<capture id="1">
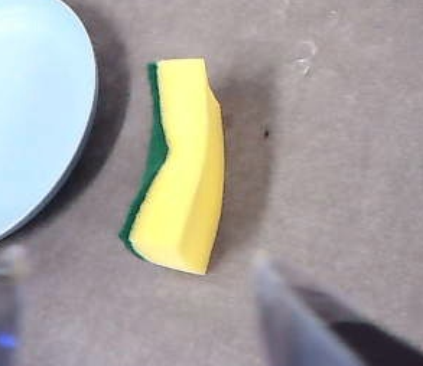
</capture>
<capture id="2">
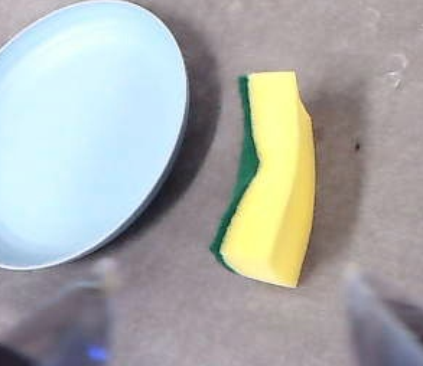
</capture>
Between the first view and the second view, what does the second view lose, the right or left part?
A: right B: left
A
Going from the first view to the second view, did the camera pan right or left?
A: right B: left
B
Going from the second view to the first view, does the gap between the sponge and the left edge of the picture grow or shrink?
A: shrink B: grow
A
